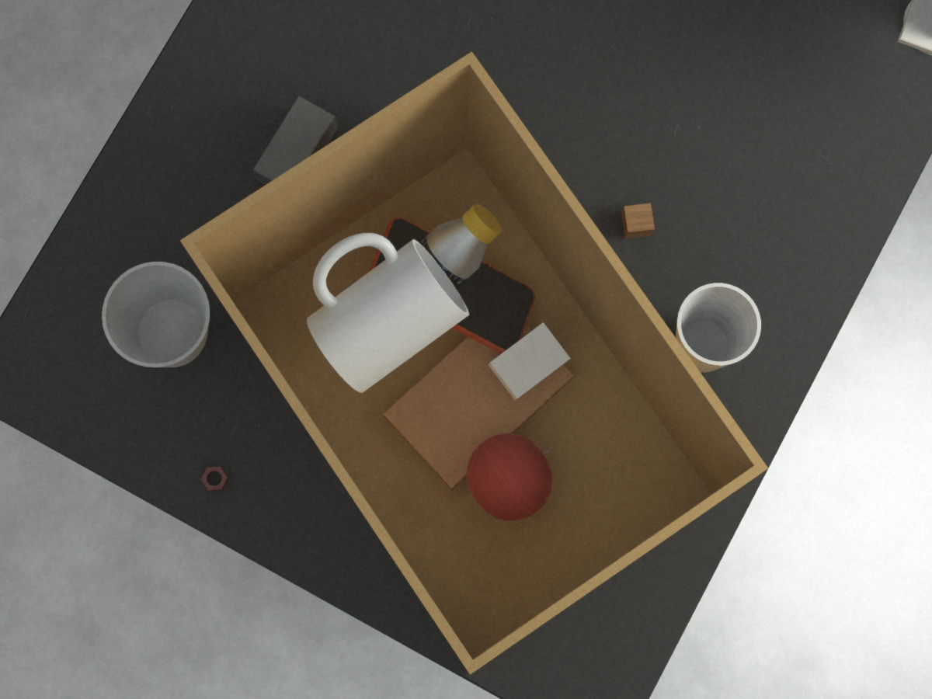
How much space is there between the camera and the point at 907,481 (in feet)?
7.236

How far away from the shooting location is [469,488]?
1.470 m

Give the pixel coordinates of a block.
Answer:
(638, 220)

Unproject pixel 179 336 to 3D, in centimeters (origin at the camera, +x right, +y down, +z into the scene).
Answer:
(-24.5, -1.1, 149.0)

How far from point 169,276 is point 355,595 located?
0.307 meters

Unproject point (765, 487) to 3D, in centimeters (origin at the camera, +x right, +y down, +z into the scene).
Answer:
(37.9, 17.4, 220.3)

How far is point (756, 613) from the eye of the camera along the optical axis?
2.175 metres

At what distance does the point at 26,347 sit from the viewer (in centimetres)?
149.2

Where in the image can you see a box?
(295, 140)

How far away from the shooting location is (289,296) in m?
1.498

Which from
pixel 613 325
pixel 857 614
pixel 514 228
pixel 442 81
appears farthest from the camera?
pixel 857 614

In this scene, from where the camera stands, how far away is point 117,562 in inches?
85.93

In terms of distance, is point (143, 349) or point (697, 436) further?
point (143, 349)

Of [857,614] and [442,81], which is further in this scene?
[857,614]

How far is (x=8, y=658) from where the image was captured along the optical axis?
2.162 metres

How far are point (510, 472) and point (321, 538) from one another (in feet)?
0.601

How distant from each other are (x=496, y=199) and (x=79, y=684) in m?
0.982

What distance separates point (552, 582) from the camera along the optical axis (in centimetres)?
145.6

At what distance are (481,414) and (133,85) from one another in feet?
3.371
